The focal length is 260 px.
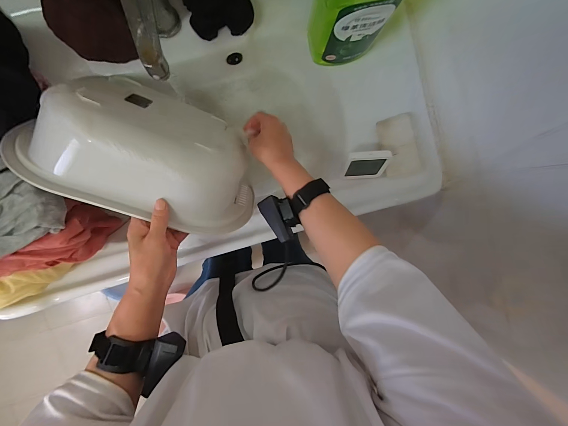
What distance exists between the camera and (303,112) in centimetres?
55.1

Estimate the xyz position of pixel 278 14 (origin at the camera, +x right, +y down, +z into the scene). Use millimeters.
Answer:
(-9, -352, 465)

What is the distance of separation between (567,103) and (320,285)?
15.04 inches

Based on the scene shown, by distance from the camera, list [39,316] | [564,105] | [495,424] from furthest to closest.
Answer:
[39,316]
[564,105]
[495,424]

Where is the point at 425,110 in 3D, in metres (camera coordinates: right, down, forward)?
(0.247, -0.178, 0.459)

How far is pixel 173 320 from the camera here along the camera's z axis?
412 millimetres

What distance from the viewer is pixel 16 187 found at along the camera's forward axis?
32.6 cm

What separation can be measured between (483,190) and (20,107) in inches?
27.52

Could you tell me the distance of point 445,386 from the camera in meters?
0.180

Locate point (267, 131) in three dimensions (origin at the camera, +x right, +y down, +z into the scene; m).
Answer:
(-0.027, -0.128, 0.410)

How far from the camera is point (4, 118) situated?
1.173 feet

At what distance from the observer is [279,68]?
52.1 centimetres

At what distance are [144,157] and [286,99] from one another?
331mm

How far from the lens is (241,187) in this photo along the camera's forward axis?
50.2 centimetres

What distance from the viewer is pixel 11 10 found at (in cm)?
36.9

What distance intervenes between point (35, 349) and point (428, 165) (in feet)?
5.868

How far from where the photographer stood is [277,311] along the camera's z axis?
37.2cm

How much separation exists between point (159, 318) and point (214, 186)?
19.4 centimetres

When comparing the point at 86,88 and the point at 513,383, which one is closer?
the point at 513,383

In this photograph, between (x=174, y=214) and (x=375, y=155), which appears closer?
(x=174, y=214)

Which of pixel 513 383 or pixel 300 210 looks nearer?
pixel 513 383

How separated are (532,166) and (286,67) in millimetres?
428

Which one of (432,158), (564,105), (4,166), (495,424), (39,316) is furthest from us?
(39,316)
